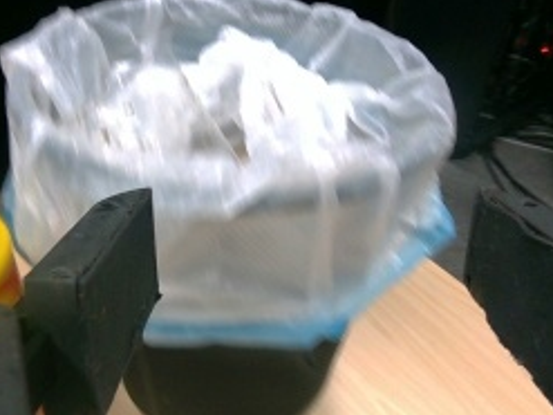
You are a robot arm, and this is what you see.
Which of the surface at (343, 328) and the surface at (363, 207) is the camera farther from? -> The farther one is the surface at (343, 328).
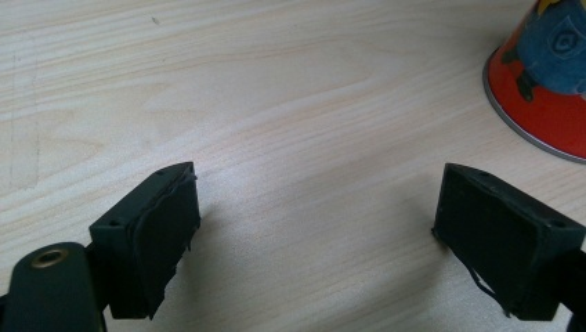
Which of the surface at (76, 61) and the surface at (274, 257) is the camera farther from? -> The farther one is the surface at (76, 61).
